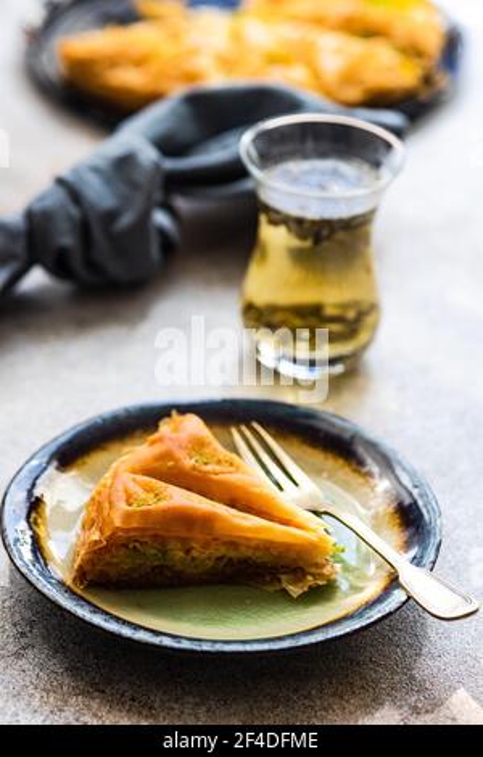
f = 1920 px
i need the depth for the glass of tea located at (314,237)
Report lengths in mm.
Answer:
I'd estimate 726 mm.
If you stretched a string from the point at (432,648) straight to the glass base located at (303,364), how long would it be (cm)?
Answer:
Approximately 16.2 cm.
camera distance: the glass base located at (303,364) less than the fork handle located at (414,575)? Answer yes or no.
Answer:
no
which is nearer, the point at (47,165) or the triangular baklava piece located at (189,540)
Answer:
Looks like the triangular baklava piece located at (189,540).
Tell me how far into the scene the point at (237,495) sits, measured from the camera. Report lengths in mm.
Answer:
About 622 mm.
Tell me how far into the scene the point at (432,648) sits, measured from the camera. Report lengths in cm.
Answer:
About 62.0 cm.
